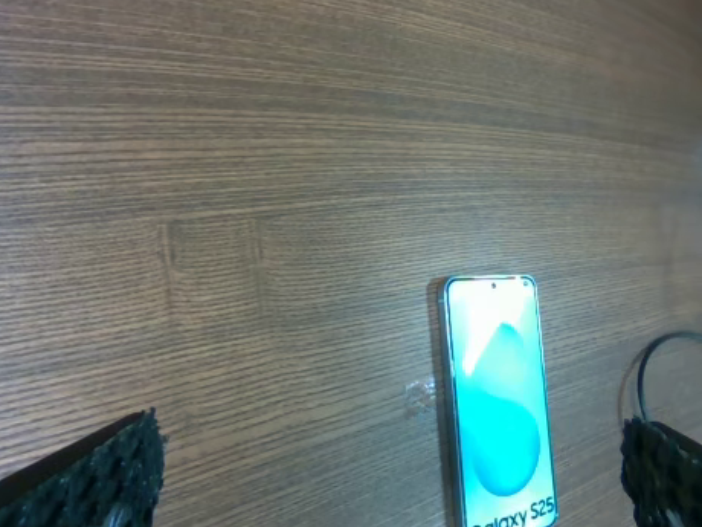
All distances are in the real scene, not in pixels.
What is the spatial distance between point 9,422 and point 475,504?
0.204 m

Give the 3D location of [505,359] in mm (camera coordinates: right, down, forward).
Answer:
(87, 54, 269)

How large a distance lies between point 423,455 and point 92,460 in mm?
196

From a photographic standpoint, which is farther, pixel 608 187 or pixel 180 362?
pixel 608 187

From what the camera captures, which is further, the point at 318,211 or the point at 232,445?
the point at 318,211

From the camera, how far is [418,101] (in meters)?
0.277

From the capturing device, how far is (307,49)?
248 mm

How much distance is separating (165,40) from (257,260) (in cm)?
10.0

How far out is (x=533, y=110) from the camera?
324 mm

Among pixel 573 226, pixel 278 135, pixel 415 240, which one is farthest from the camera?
pixel 573 226

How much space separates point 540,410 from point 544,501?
5.1cm

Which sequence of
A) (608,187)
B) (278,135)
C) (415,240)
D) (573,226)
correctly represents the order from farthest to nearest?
(608,187), (573,226), (415,240), (278,135)

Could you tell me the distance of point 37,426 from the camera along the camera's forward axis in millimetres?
177

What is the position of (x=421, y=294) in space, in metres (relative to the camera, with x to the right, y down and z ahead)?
(0.038, 0.016, 0.259)

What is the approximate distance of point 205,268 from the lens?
0.211 metres

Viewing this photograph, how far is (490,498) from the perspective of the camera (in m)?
0.252

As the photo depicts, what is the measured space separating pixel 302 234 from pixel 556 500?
209 mm

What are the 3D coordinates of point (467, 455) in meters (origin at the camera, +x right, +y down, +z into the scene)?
(0.060, 0.099, 0.249)

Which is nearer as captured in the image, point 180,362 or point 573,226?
point 180,362

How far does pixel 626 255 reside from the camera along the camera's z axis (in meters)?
0.354

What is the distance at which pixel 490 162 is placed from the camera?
0.976 ft

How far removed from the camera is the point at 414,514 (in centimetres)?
23.9

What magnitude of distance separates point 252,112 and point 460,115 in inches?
4.99
